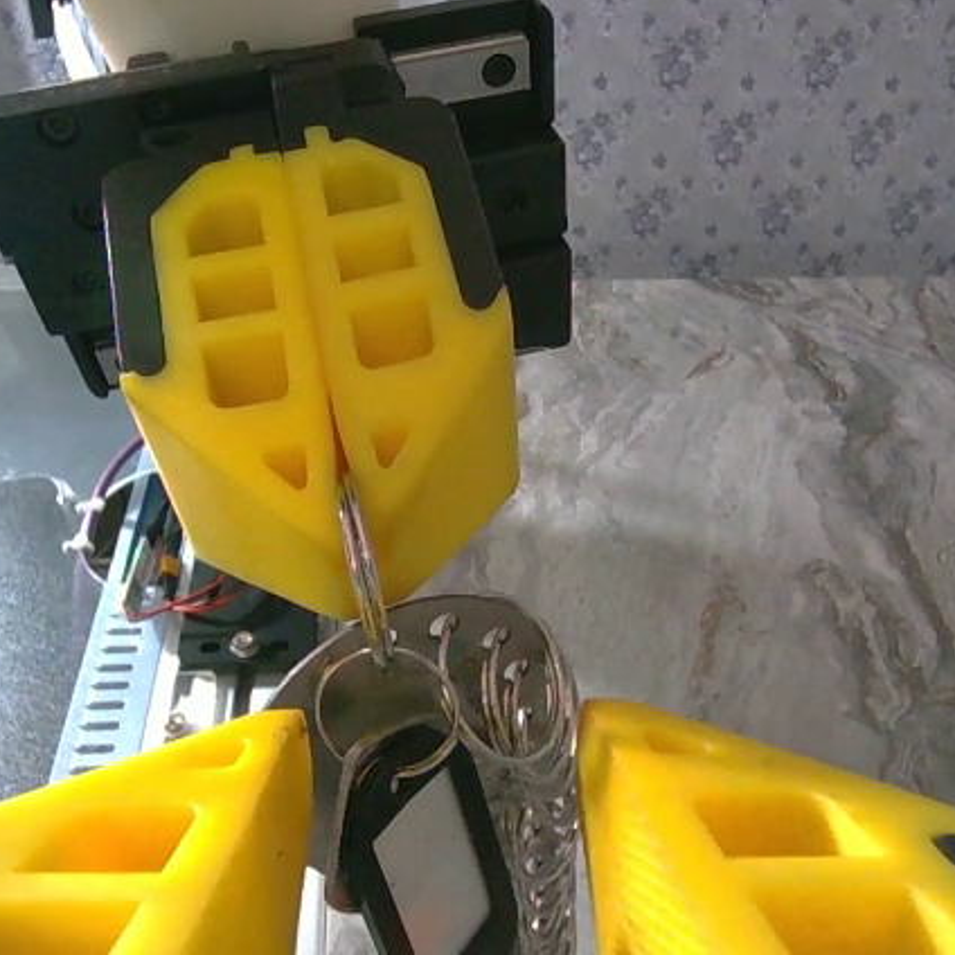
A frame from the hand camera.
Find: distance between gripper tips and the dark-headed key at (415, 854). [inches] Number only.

0.9

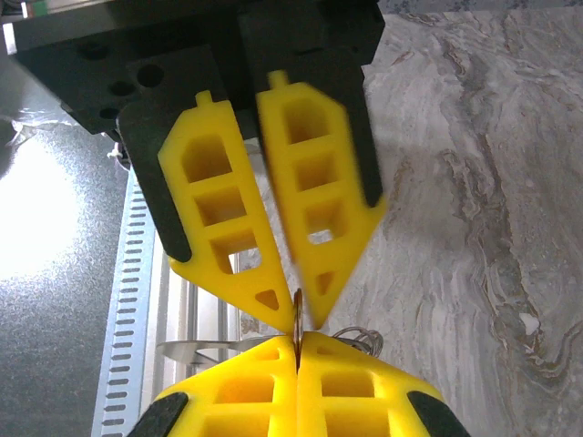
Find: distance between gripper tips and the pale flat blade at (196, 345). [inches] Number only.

10.9

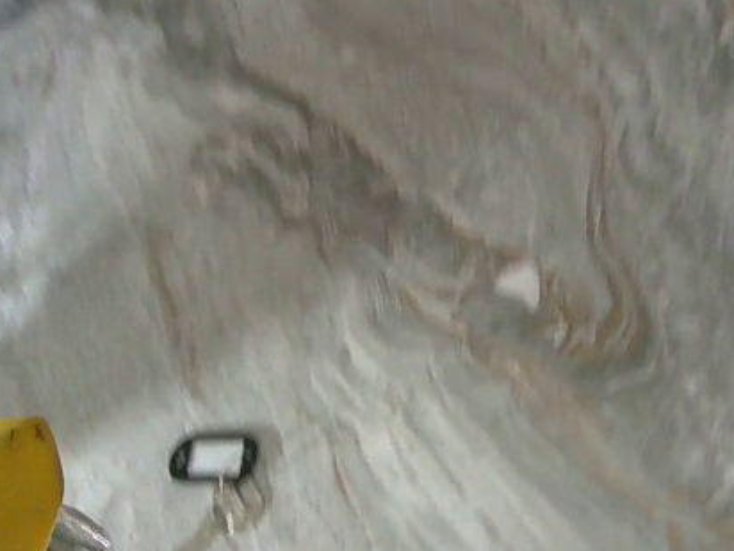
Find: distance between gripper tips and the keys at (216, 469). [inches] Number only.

10.0

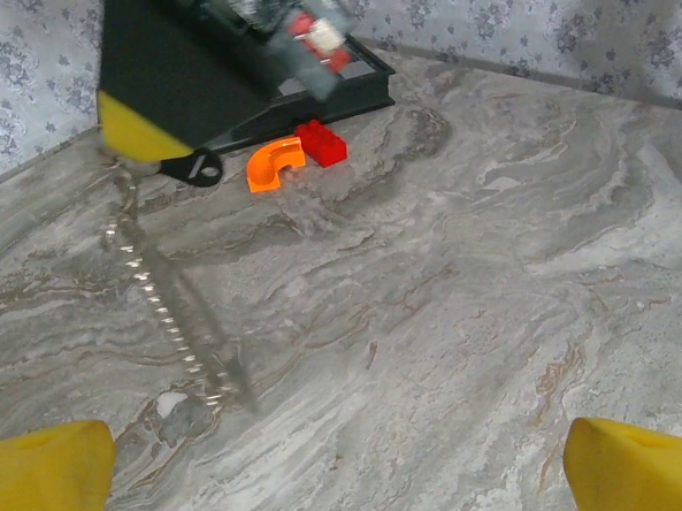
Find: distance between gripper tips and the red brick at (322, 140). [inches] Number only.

17.4

